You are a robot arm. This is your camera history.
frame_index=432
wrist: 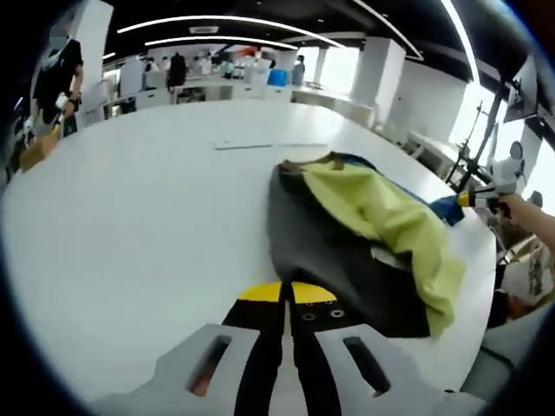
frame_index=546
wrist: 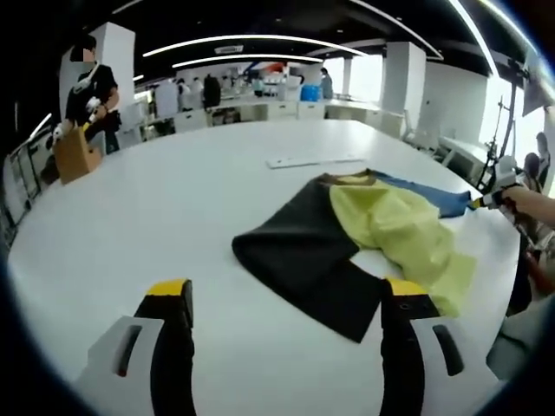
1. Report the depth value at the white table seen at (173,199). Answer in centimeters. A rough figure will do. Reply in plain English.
I'd estimate 34 centimetres.
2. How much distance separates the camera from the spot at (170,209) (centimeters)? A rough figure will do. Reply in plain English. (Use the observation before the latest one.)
Depth: 21 centimetres.
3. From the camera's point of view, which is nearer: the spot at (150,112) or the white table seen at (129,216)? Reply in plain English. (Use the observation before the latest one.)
Going with the white table seen at (129,216).
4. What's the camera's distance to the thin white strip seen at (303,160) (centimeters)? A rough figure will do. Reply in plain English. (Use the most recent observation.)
That's 49 centimetres.
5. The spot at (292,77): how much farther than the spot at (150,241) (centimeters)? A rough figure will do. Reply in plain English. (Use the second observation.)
The spot at (292,77) is 176 centimetres farther back.
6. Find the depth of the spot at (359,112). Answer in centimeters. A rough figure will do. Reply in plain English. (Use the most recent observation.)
Looks like 250 centimetres.
